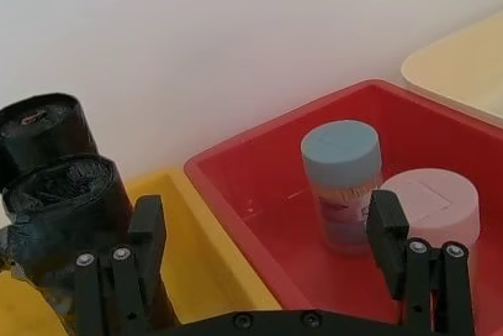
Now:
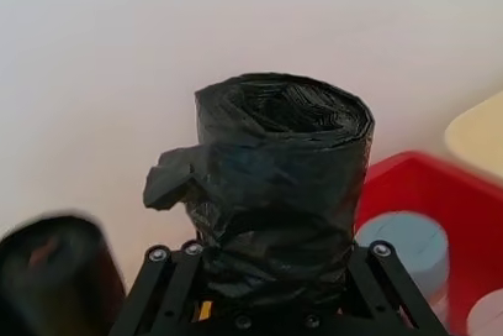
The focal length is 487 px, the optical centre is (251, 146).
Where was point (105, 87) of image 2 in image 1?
[96, 7]
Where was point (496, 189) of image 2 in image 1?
[438, 107]
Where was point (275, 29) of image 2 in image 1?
out of view
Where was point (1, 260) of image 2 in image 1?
[0, 119]
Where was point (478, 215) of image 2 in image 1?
[423, 131]
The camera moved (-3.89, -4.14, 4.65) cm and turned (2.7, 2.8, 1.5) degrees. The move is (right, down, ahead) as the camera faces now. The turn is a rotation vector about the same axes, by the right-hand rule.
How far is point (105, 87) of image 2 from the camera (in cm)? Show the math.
Same point in image 1: (96, 7)
Lens distortion: small
Without the rotation = (96, 7) rotated by (-2.7, -2.8, -1.5) degrees = (68, 34)
Disparity in y = 34 - 87 = -53 px
Pixels from centre = 34 - 146 = -112 px
Depth = (focal length × move down - pixels from centre × move ahead) / disparity = (487 × (-4.14) - (-112) × 4.65) / (-53) = (-2016.18 - (-520.8)) / (-53) = -1495.38 / (-53) = 28.2 cm
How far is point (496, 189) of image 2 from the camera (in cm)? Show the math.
Same point in image 1: (438, 107)
Lens distortion: small
Without the rotation = (438, 107) rotated by (-2.7, -2.8, -1.5) degrees = (410, 126)
Disparity in x = 410 - 496 = -86 px
Pixels from centre = 410 - 251 = 159 px
Depth = (focal length × move right - pixels from centre × move ahead) / disparity = (487 × (-3.89) - 159 × 4.65) / (-86) = (-1894.43 - 739.35) / (-86) = -2633.78 / (-86) = 30.6 cm
